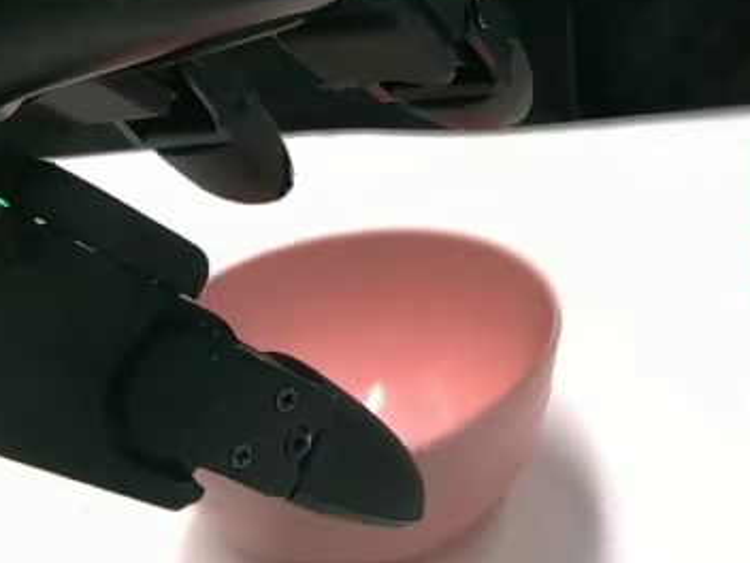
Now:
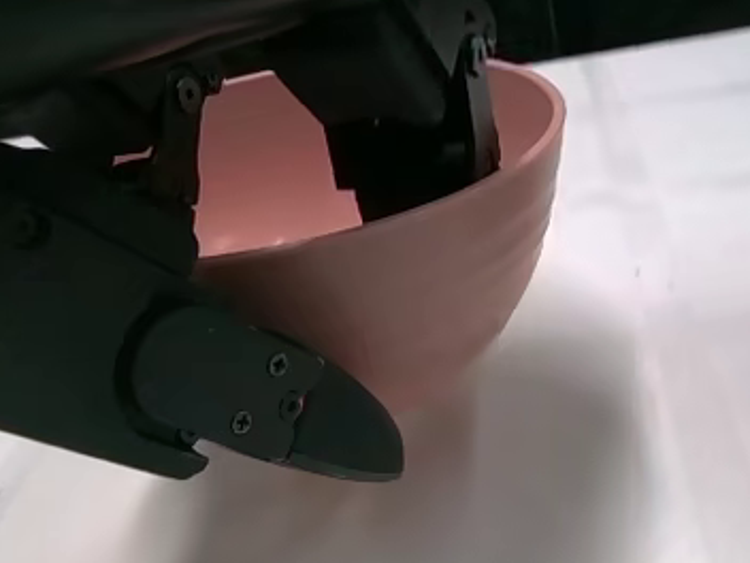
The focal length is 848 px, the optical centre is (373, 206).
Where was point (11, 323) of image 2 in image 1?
on the gripper
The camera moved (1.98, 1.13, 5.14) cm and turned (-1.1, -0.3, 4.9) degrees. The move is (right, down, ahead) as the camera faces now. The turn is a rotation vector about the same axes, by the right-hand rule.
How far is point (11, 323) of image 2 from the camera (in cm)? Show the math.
In image 1: it moves with the camera, so can't triangulate
Depth by eye ≈ 8.8 cm
